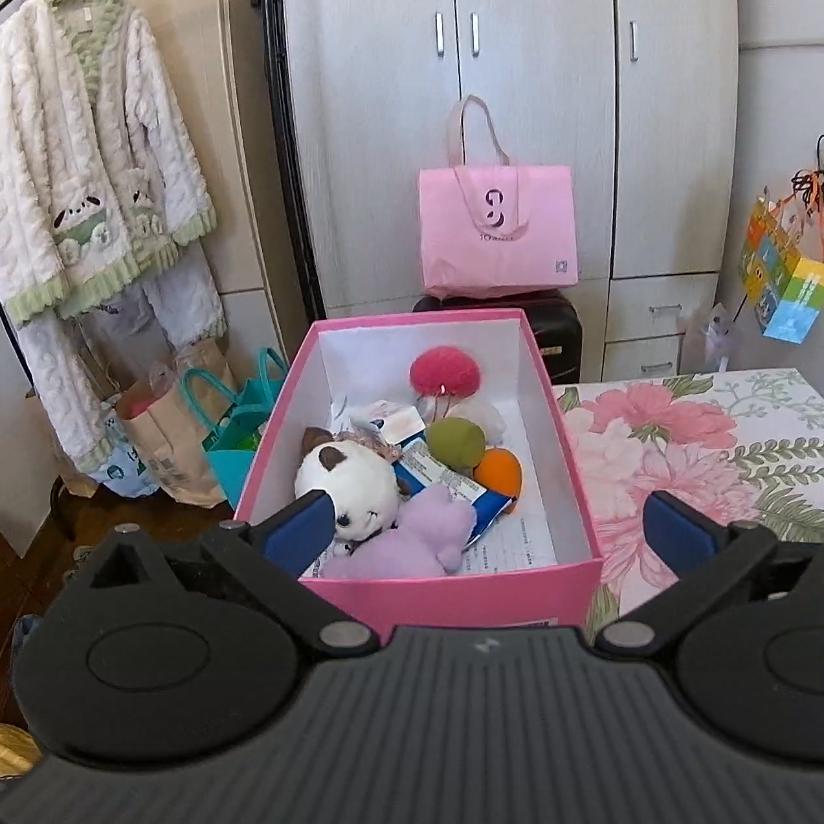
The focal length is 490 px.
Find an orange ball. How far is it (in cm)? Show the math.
Position in the image: (500, 473)
Edges: (480, 461), (522, 482)
Size in pixels = √((522 - 480)² + (482 - 461)²) = 47 px
Real size ≈ 3.8 cm
Depth = focal length · real size / size in pixels = 490 · 3.8 / 47 = 39.6 cm
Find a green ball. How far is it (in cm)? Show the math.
Position in the image: (456, 441)
Edges: (426, 428), (483, 456)
Size in pixels = √((483 - 426)² + (456 - 428)²) = 64 px
Real size ≈ 5.1 cm
Depth = focal length · real size / size in pixels = 490 · 5.1 / 64 = 39.0 cm
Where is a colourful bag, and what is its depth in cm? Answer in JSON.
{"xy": [790, 287], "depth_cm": 77.4}
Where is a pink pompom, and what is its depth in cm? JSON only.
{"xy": [445, 369], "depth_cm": 43.6}
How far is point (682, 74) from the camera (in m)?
0.894
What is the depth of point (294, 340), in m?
1.305
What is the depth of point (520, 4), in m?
0.776
